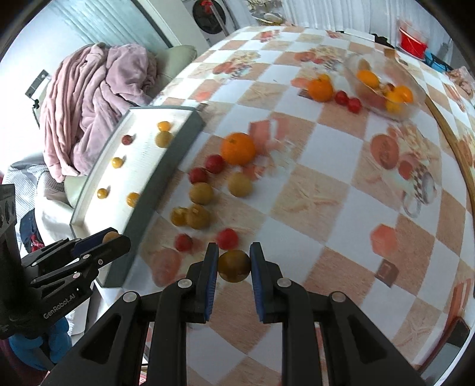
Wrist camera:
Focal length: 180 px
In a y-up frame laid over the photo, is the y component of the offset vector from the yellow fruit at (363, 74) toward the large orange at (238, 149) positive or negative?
Negative.
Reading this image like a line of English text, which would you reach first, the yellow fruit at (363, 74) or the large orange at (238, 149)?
The large orange.
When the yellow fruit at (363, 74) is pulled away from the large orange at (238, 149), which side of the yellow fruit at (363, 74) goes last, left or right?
Left.
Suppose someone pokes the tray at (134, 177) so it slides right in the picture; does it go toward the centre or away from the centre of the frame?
Toward the centre.
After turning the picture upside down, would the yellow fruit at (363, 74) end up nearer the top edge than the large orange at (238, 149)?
No.
